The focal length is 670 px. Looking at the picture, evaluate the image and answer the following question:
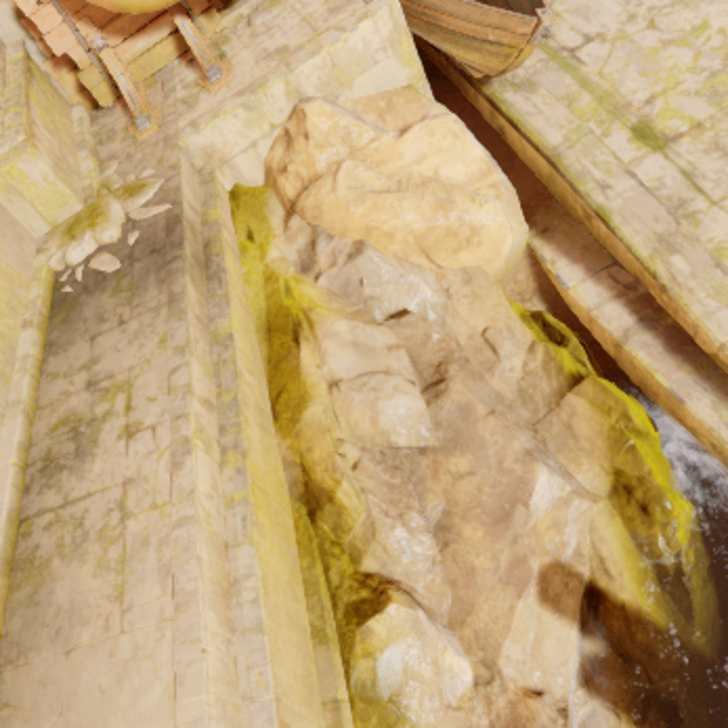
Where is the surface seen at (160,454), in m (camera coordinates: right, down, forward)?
(-1.51, 0.66, 4.81)

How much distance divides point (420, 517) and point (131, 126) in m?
5.77

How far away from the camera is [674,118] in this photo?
7074 mm

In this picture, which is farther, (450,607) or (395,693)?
(450,607)

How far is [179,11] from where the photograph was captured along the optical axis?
25.8ft

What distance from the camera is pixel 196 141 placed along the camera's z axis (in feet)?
23.9

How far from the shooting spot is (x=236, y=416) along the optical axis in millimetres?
5325

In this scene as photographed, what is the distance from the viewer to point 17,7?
7480 mm

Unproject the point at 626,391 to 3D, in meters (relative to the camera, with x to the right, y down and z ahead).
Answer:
(2.51, 0.24, 7.17)

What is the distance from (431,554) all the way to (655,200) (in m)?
3.93

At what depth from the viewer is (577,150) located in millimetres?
7183

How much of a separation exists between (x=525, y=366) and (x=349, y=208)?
239 centimetres

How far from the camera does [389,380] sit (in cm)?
618

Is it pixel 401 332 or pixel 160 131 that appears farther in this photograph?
pixel 160 131

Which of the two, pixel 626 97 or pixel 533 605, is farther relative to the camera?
pixel 626 97

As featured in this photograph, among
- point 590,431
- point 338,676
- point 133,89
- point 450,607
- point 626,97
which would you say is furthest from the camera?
point 133,89

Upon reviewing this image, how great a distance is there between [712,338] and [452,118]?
333 cm

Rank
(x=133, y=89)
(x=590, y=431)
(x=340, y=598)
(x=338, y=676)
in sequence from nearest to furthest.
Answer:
1. (x=338, y=676)
2. (x=340, y=598)
3. (x=590, y=431)
4. (x=133, y=89)

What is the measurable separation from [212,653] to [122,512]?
1239 millimetres

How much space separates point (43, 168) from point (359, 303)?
3.55 m

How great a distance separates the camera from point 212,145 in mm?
7404

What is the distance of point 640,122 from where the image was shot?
23.5ft

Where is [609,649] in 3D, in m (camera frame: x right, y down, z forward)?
(1.87, 2.23, 5.82)
